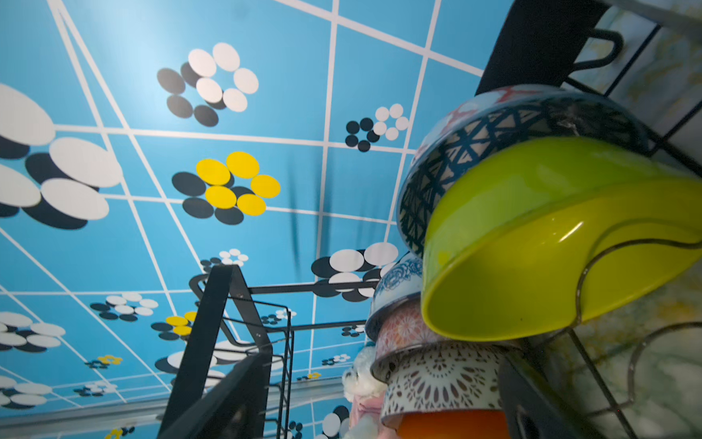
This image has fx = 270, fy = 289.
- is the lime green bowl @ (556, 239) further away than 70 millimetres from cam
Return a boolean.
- True
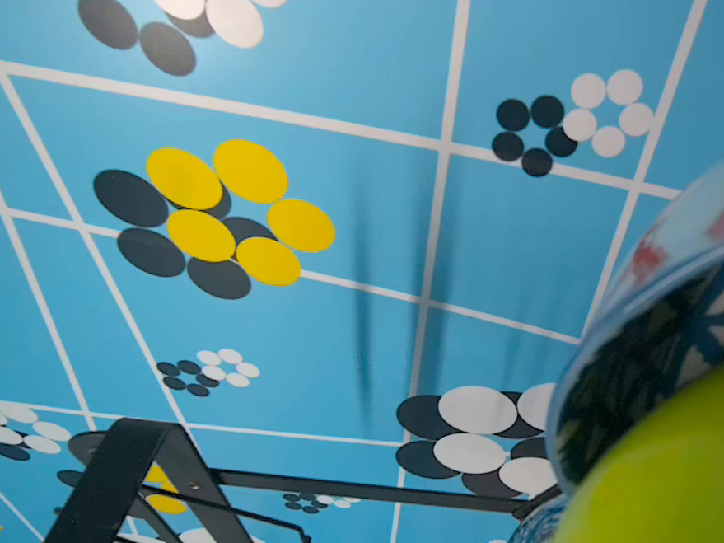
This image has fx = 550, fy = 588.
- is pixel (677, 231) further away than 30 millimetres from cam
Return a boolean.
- True
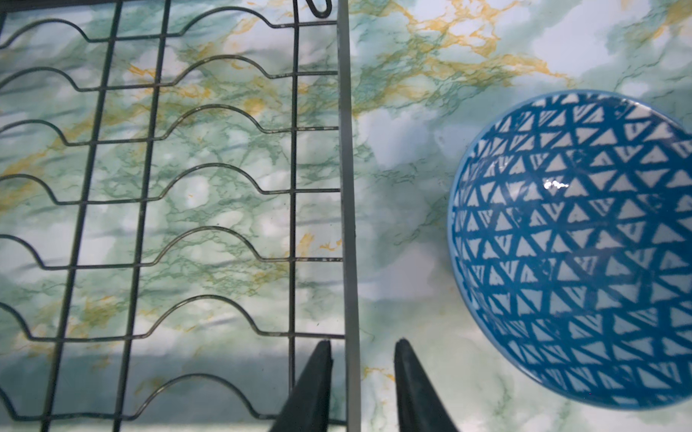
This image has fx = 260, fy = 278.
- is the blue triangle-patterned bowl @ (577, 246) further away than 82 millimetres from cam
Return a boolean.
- True
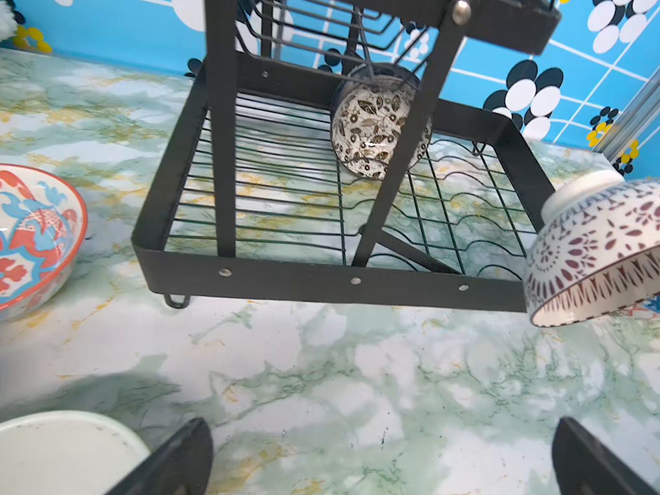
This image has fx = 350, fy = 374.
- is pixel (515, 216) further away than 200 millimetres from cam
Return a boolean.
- True
